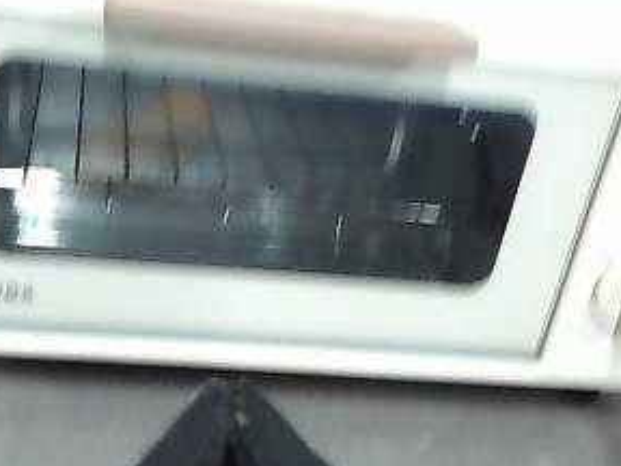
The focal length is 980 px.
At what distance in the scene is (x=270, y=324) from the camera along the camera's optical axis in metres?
0.441

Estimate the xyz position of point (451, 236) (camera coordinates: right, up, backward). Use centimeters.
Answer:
(6.1, -0.1, -43.4)

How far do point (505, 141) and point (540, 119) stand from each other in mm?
16

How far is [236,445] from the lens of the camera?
0.109m

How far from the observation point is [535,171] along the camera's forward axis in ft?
1.380

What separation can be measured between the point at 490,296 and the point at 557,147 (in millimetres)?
76

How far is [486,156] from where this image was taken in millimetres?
415

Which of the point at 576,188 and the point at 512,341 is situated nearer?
the point at 576,188

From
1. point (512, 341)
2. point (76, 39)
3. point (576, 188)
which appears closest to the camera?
point (76, 39)

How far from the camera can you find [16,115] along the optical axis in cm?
36.9

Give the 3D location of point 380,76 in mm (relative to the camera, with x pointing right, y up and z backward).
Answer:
(27, 61, -386)

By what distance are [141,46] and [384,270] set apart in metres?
0.150

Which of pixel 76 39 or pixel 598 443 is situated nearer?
pixel 76 39

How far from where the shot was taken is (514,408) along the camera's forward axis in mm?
498

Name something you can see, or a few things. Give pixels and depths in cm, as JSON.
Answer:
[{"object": "oven", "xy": [266, 199], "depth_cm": 41.0}]

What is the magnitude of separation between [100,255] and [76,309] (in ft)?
0.094

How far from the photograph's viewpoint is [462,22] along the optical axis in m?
0.377

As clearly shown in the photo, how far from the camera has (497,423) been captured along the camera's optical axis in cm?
48.4
